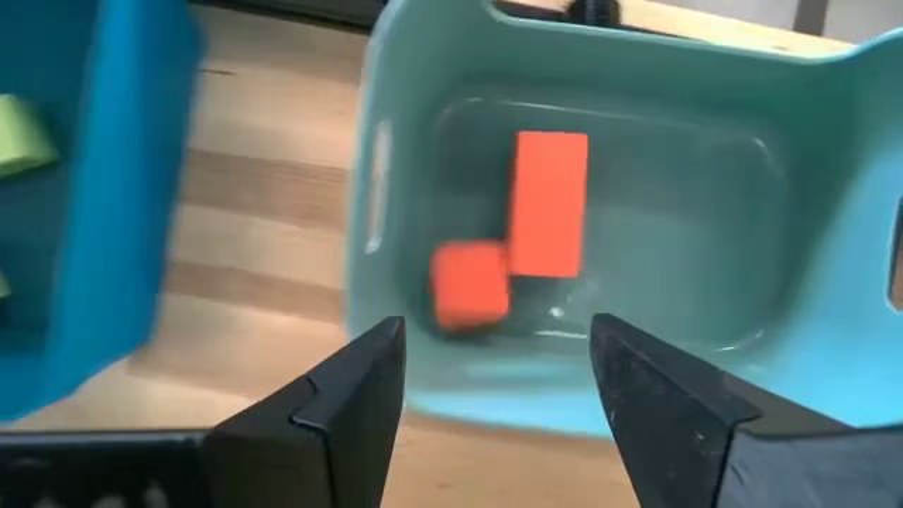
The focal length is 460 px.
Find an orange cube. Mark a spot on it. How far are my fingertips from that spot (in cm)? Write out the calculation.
Where the fingertips would meet: pixel (503, 333), depth ≈ 10.9 cm
Orange cube: pixel (469, 282), depth ≈ 19.4 cm
Ahead = object depth − fingertip depth = 19.4 − 10.9 = 8.5 cm
Right of the fingertips ≈ -0.6 cm
Down from the fingertips ≈ -0.7 cm
Distance = √(ahead² + right² + down²) = √(8.5² + (-0.6)² + (-0.7)²) = 8.5 cm
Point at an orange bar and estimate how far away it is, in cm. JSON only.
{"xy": [548, 201], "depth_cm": 19.4}
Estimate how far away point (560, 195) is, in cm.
19.3
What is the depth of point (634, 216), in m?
0.232
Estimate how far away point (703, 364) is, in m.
0.078
